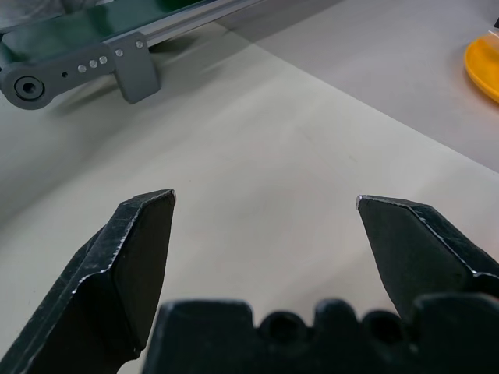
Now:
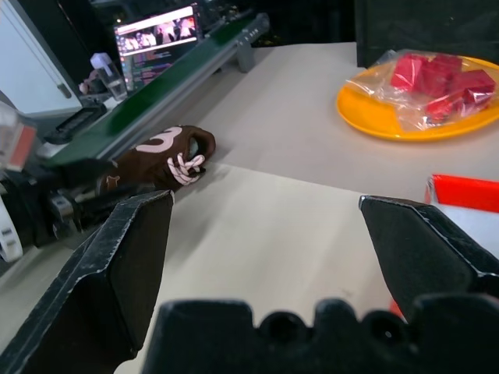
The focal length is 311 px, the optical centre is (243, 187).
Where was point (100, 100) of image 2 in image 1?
out of view
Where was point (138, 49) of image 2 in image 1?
out of view
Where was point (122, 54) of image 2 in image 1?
out of view
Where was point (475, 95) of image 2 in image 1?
out of view
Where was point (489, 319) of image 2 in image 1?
on the gripper
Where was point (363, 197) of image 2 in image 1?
on the gripper
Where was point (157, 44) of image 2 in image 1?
out of view
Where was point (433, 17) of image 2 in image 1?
out of view
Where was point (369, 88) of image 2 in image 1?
out of view
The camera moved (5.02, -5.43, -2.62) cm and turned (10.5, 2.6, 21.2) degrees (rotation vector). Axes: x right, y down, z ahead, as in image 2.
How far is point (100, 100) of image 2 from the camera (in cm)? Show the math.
Match in image 1: out of view, so can't triangulate
Estimated depth ≈ 107.5 cm
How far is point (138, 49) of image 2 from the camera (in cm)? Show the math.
Match in image 1: out of view, so can't triangulate
Estimated depth ≈ 82.4 cm
